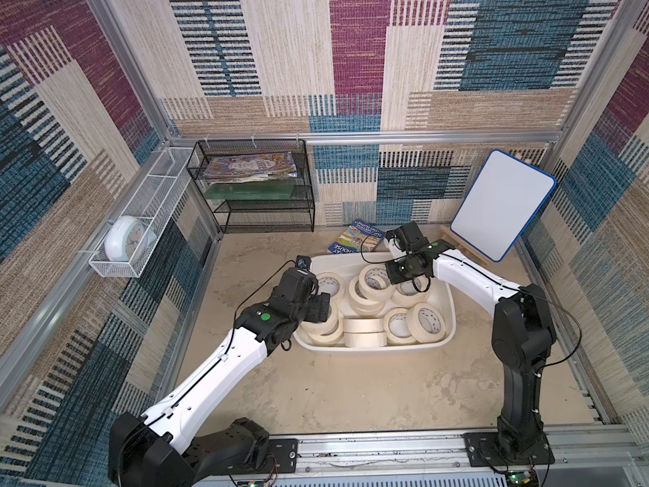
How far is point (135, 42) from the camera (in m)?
0.77
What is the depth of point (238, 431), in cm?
62.5
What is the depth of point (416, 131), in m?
0.97
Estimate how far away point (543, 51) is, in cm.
81.3
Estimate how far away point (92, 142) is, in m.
0.69
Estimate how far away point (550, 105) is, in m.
0.92
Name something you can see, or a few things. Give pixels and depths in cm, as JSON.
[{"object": "masking tape roll eight", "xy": [351, 339], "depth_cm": 85.2}, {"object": "masking tape roll seven", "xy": [363, 325], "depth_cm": 87.3}, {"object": "colourful puzzle box on shelf", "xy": [224, 167], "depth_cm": 86.0}, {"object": "blue framed whiteboard", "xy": [506, 199], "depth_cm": 88.9}, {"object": "black wire shelf rack", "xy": [253, 187], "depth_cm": 103.1}, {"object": "green board on shelf", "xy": [283, 188], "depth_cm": 104.0}]
